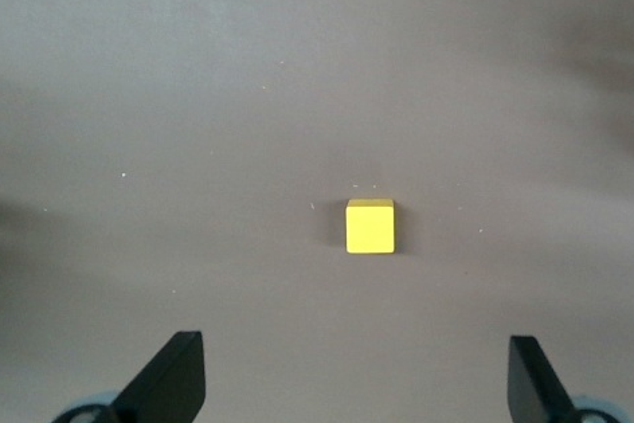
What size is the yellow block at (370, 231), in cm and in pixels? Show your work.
Actual size ≈ 5.6 cm
Edge pixels: (370, 199), (370, 253)
Apparent size = 253 − 199 = 54 px
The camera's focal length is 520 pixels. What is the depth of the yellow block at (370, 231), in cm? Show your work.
Distance = focal length × actual size / apparent size = 520 × 5.6 / 54 = 53.9 cm
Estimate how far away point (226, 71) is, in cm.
57.6
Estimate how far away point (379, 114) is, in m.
0.578
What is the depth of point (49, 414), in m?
0.623
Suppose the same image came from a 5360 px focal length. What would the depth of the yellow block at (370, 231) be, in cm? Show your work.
Distance = focal length × actual size / apparent size = 5360 × 5.6 / 54 = 555.9 cm
